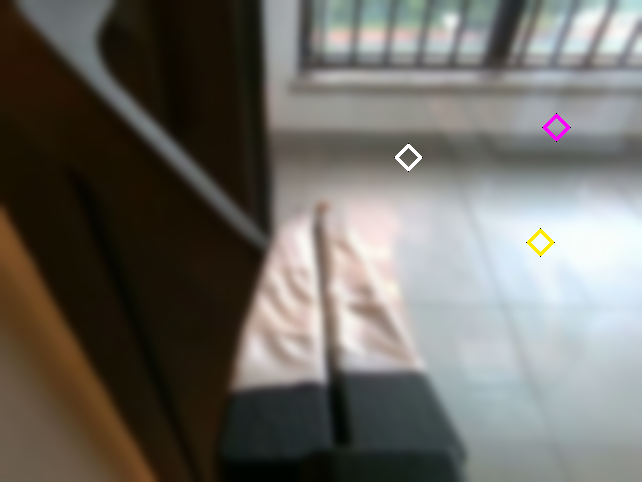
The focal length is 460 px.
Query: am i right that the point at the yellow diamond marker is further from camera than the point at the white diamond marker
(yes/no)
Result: no
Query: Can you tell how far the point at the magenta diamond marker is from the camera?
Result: about 217 centimetres
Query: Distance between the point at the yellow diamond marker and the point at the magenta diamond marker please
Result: about 71 centimetres
